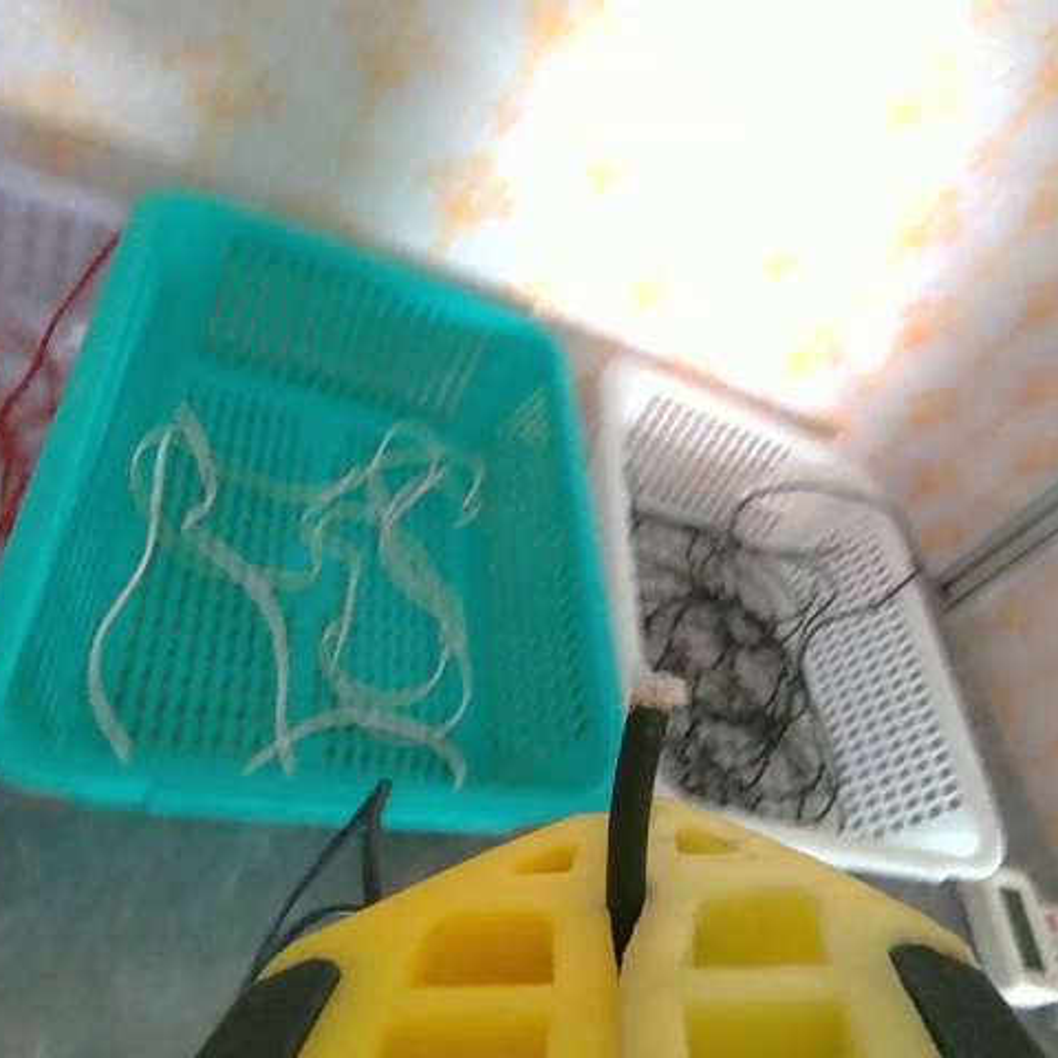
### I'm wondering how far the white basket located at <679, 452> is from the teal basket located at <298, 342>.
About 28.5 centimetres.

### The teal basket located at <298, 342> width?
Something like 26.2 centimetres.

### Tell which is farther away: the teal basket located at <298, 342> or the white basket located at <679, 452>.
I'd go with the white basket.

